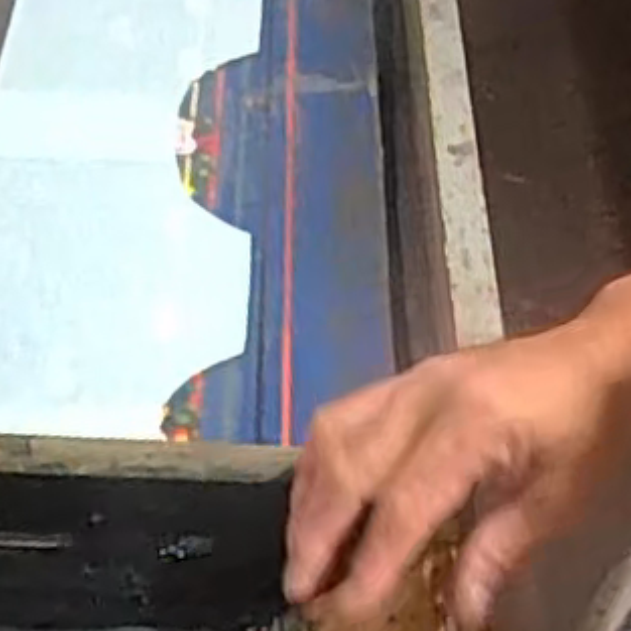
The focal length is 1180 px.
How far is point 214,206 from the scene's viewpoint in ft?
2.398

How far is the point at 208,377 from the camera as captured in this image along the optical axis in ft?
2.108

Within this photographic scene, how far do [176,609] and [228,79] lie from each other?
1.307ft

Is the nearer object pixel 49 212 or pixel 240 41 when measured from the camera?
pixel 49 212

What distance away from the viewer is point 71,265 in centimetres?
67.5

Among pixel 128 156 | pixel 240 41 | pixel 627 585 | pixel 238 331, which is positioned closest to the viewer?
pixel 627 585

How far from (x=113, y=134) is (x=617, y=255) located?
2.007 metres

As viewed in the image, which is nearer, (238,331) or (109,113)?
(238,331)

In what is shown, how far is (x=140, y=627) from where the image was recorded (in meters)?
0.538

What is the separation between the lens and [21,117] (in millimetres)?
755

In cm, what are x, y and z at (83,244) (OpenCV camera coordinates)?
(-13.3, -4.0, 68.8)

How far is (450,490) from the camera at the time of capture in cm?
43.3

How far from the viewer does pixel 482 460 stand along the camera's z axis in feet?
1.417

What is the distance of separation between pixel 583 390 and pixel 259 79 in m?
0.435

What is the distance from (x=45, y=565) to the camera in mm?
559

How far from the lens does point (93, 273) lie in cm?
67.4

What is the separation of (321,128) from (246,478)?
32.1 centimetres

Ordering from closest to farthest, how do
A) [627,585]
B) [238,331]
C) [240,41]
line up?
[627,585], [238,331], [240,41]

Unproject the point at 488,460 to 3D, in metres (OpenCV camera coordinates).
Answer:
(0.064, 0.054, 0.432)

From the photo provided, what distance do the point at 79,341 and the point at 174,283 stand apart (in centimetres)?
6.8

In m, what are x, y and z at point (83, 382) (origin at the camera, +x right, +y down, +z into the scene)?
(-0.121, 0.035, 0.627)
